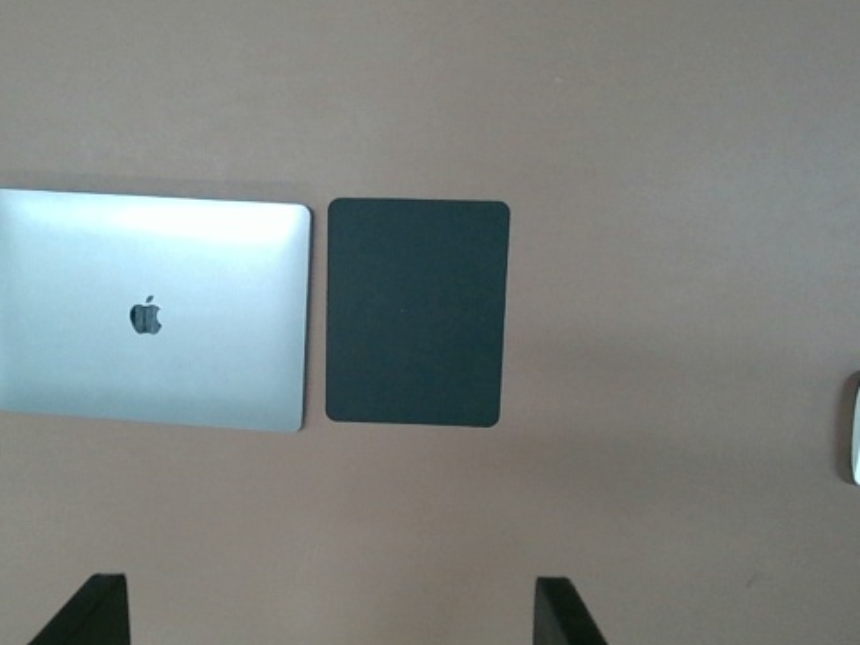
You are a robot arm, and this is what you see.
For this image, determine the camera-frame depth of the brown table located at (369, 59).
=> The camera is separated from the brown table located at (369, 59) by 60.5 centimetres.
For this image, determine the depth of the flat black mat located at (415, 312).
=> The camera is separated from the flat black mat located at (415, 312) by 63.8 centimetres.
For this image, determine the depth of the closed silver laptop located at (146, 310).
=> The camera is separated from the closed silver laptop located at (146, 310) by 64.4 centimetres.
